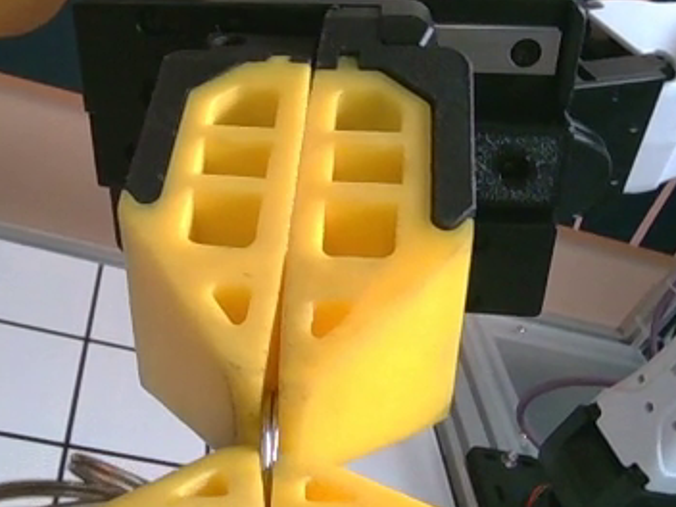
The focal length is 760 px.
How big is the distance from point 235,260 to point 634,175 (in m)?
0.221

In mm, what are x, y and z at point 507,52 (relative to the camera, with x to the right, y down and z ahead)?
(35, -41, 159)

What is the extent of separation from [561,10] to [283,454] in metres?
0.111

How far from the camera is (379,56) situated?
5.14 inches

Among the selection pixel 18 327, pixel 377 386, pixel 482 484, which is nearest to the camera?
pixel 377 386

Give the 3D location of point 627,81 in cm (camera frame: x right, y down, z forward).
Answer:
(9.3, -5.6, 25.4)

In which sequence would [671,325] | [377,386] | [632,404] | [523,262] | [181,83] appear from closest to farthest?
[377,386] < [181,83] < [523,262] < [632,404] < [671,325]

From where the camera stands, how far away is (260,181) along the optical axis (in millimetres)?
112

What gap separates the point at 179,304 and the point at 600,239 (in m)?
0.781

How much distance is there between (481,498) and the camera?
62.0cm

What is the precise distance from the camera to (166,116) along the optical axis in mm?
121

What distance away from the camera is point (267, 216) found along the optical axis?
0.107 meters

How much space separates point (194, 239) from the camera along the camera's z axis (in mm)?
112

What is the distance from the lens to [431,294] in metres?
0.104

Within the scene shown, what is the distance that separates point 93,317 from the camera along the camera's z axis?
60.2 cm

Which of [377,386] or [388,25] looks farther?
[388,25]

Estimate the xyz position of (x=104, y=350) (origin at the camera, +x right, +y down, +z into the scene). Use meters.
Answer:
(-0.183, 0.076, 0.582)

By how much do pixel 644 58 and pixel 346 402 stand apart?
0.219 meters

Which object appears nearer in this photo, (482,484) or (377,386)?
(377,386)

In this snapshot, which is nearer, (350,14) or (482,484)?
(350,14)

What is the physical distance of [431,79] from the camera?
0.127 m

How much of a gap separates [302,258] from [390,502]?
36mm
